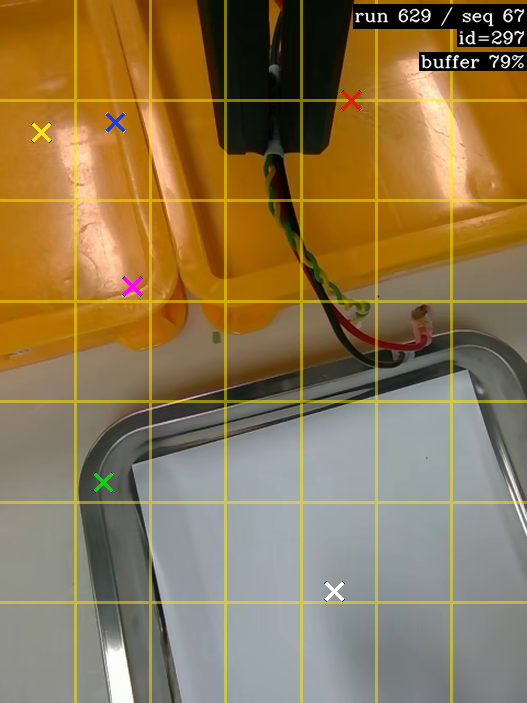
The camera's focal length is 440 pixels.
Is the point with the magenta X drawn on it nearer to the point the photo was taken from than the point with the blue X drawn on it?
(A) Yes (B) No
(B) No
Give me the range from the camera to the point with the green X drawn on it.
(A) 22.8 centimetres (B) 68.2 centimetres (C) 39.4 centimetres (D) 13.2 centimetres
(A) 22.8 centimetres
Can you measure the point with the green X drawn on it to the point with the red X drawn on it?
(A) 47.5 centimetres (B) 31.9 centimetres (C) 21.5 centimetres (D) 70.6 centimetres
(B) 31.9 centimetres
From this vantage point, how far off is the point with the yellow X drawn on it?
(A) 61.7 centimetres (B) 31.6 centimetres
(B) 31.6 centimetres
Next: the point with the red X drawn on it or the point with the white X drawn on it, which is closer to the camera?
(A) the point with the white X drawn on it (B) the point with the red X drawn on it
(A) the point with the white X drawn on it
